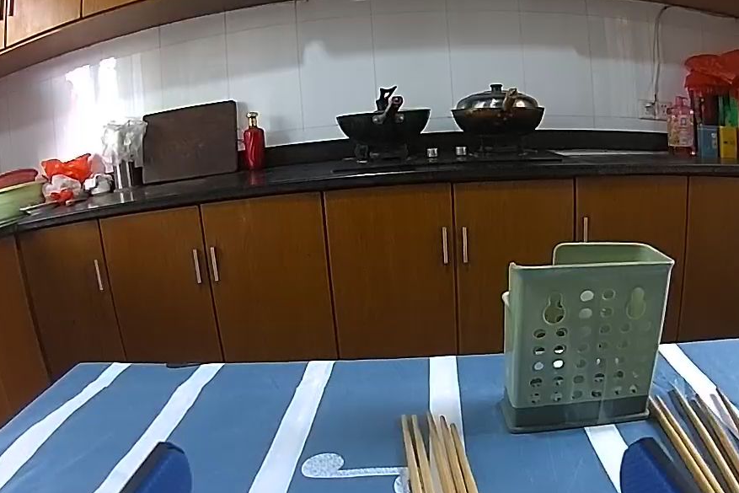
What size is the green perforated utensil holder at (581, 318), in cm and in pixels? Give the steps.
True size ~ 15.5 cm
Opposite edges: (586, 425), (589, 243)
Size in pixels = sqrt((589 - 586)**2 + (425 - 243)**2) = 182 px
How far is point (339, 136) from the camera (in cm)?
195.1
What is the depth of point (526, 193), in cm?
148.7
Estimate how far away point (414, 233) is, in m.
1.509
